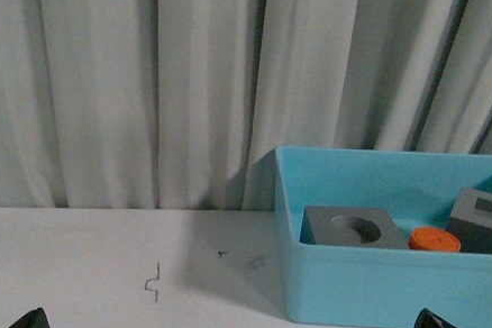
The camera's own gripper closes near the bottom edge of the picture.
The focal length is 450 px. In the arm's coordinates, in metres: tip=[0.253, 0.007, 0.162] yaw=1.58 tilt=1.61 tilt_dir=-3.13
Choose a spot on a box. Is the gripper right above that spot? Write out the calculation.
Box: pixel (384, 287)
Where the gripper would land: below the image
Gap right in the image ≈ 0.186 m
Gap up in the image ≈ 0.260 m
Image right, in the arm's axes = (cos(yaw), sin(yaw)) = (cos(1.58), sin(1.58)) = (-0.009, 1.000)
Image up, in the arm's axes = (-sin(yaw), cos(yaw)) = (-1.000, -0.009)
Move = gap right × image right + gap up × image up = 0.186 × (-0.009, 1.000) + 0.260 × (-1.000, -0.009) = (-0.262, 0.184) m
New position = tip + move = (0.253, 0.007) + (-0.262, 0.184) = (-0.009, 0.191) m
Length of the move = √((-0.262)² + 0.184²) = 0.320 m
Lined up (within 0.02 m)? 0.320 ≥ 0.02, so no
